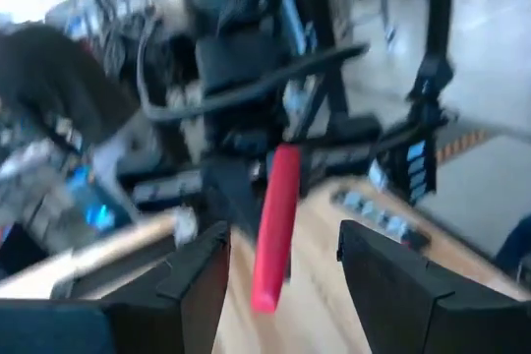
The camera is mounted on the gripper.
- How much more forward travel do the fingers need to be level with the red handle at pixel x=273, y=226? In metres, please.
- Around 0.023m to go.
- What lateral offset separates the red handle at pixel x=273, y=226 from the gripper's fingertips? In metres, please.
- 0.005m left, roughly.
